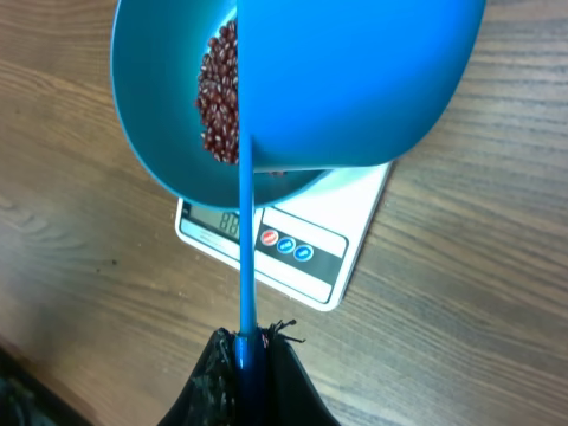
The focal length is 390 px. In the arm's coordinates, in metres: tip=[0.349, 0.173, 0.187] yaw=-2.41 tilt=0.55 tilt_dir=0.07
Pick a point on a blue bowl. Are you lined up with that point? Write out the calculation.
Blue bowl: pixel (162, 33)
Where the gripper would land: (383, 236)
Offset right in the image ~ -0.133 m
Offset up in the image ~ 0.134 m
Image right, in the arm's axes = (cos(yaw), sin(yaw)) = (cos(-2.41), sin(-2.41)) = (-0.744, -0.668)
Image up, in the arm's axes = (-sin(yaw), cos(yaw)) = (0.668, -0.744)
Move = offset right * image right + offset up * image up = -0.133 * (-0.744, -0.668) + 0.134 * (0.668, -0.744) = (0.188, -0.011) m
Target = tip + move = (0.349, 0.173) + (0.188, -0.011) = (0.537, 0.162) m
Length of the move = sqrt(0.188**2 + (-0.011)**2) = 0.188 m
Lined up (within 0.02 m)? 0.188 >= 0.02, so no
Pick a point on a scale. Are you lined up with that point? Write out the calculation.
Scale: pixel (309, 230)
Where the gripper would land: (383, 236)
Offset right in the image ~ -0.047 m
Offset up in the image ~ 0.005 m
Image right, in the arm's axes = (cos(yaw), sin(yaw)) = (cos(-2.41), sin(-2.41)) = (-0.744, -0.668)
Image up, in the arm's axes = (-sin(yaw), cos(yaw)) = (0.668, -0.744)
Move = offset right * image right + offset up * image up = -0.047 * (-0.744, -0.668) + 0.005 * (0.668, -0.744) = (0.038, 0.028) m
Target = tip + move = (0.349, 0.173) + (0.038, 0.028) = (0.387, 0.201) m
Length of the move = sqrt(0.038**2 + 0.028**2) = 0.047 m
Lined up (within 0.02 m)? 0.047 >= 0.02, so no
